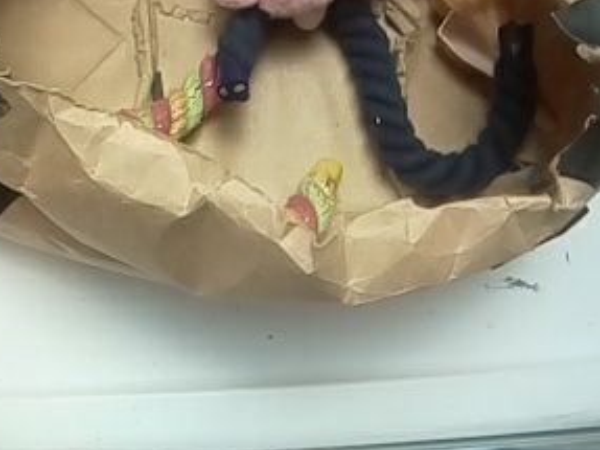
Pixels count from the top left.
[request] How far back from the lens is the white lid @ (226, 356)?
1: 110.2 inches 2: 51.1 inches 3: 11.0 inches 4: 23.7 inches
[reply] 3
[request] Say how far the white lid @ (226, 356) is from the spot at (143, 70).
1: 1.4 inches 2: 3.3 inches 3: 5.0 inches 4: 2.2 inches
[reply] 3
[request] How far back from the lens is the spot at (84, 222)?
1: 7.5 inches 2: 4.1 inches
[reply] 1
